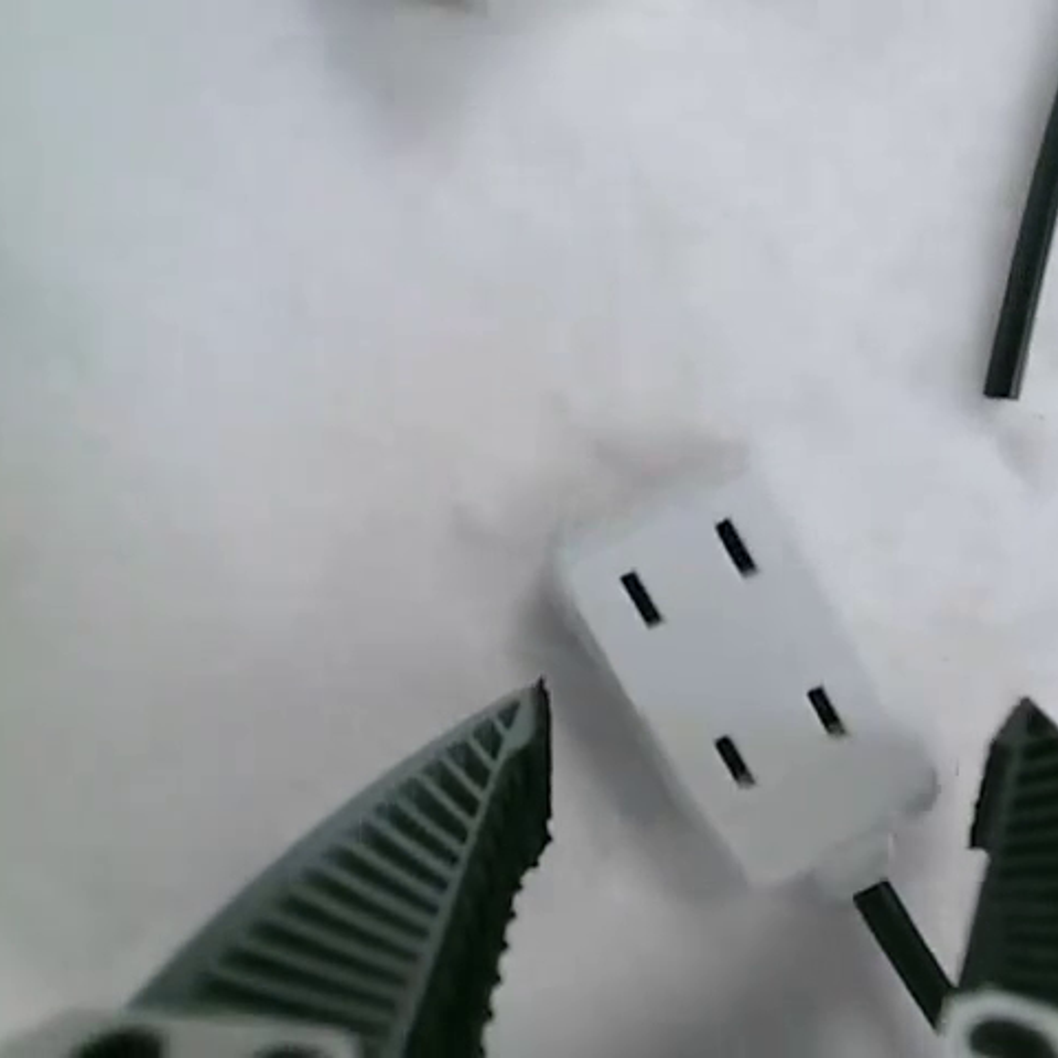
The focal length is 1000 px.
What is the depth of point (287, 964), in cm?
8.4
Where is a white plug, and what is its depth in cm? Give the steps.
Position in the image: (697, 600)
Opposite edges: (660, 750), (845, 639)
Span in the image = √((845 − 660)² + (750 − 639)²) = 216 px
Real span ≈ 2.5 cm
Depth = focal length × real span ÷ span in the image = 1000 × 2.5 ÷ 216 = 11.6 cm
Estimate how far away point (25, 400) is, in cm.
12.4
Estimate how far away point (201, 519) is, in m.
0.12
